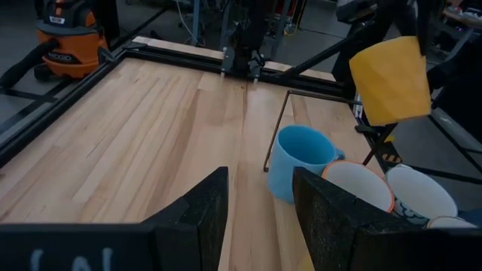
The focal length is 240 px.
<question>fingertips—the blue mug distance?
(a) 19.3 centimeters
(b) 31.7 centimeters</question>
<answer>(b)</answer>
